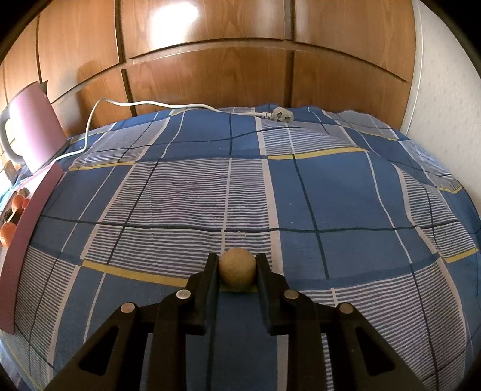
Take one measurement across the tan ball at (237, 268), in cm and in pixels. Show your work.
True size ≈ 2.5 cm
Opposite edges: (237, 247), (237, 289)
Size in pixels = 289 - 247 = 42 px
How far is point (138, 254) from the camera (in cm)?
12.8
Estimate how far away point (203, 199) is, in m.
0.170
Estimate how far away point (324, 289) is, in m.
0.106
